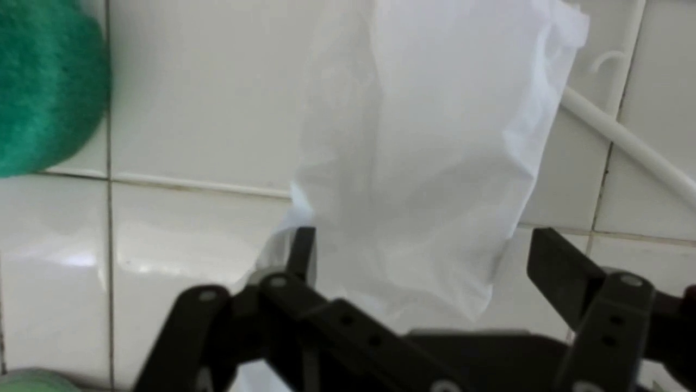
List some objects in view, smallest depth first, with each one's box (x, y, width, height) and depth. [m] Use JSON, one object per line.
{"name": "green sponge", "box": [0, 0, 110, 177], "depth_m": 0.143}
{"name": "white plastic rod", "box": [606, 0, 40, 119], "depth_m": 0.166}
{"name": "white paper bag", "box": [258, 0, 330, 332], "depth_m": 0.167}
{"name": "white plastic rod", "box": [561, 87, 135, 122], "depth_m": 0.169}

